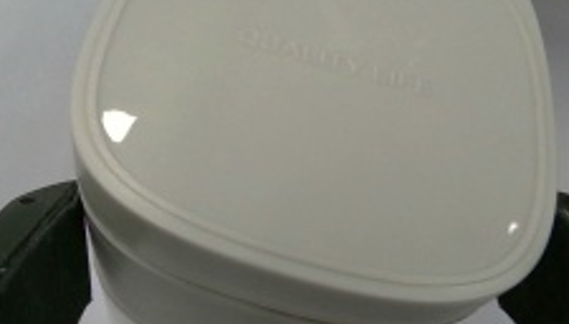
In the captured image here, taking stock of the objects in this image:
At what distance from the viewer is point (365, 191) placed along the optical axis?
7.5 centimetres

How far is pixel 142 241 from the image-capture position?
0.236ft

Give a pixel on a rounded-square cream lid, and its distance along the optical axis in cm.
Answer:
[317, 94], 8.1 cm

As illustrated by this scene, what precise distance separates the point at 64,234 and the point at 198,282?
2.8cm

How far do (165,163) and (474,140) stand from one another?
44 mm

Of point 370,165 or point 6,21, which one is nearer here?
point 370,165

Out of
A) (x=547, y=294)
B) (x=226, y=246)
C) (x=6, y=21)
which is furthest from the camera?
(x=6, y=21)

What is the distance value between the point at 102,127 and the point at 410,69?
4.6 centimetres

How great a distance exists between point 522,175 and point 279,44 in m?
0.040

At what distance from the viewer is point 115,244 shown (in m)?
0.077

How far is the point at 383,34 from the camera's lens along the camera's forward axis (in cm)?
8.9

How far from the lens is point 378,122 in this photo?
0.264ft

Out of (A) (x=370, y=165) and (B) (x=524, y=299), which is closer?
(A) (x=370, y=165)

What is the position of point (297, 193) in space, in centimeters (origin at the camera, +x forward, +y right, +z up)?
(7.3, 0.2, -0.4)

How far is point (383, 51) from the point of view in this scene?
0.087 metres

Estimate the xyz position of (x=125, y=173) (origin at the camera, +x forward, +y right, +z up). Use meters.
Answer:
(0.070, -0.021, -0.001)

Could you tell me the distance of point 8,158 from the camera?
19.1cm

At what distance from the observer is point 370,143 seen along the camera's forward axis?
7.9cm
